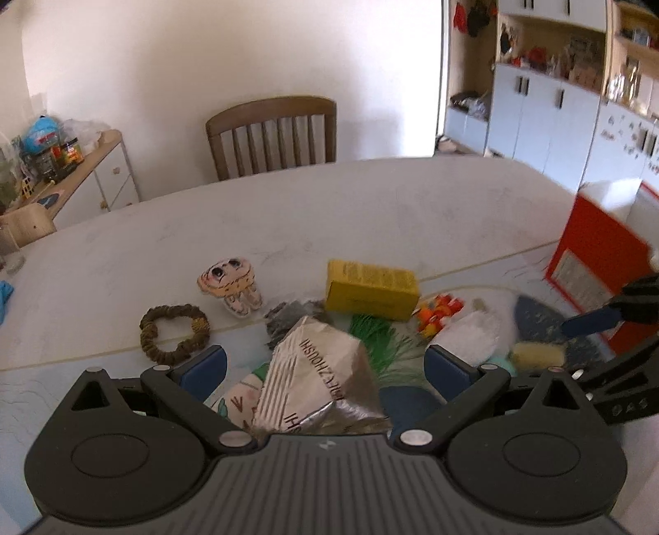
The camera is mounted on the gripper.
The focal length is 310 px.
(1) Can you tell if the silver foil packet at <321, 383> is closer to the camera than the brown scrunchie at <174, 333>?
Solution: Yes
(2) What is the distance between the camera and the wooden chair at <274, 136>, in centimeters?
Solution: Approx. 100.7cm
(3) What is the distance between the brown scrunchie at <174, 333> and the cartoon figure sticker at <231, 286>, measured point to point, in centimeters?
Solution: Approx. 6.9cm
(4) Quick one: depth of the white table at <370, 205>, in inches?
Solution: Approx. 15.4in
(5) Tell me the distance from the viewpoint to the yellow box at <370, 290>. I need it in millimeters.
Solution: Approx. 229mm
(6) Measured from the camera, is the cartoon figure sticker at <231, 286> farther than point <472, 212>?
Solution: No
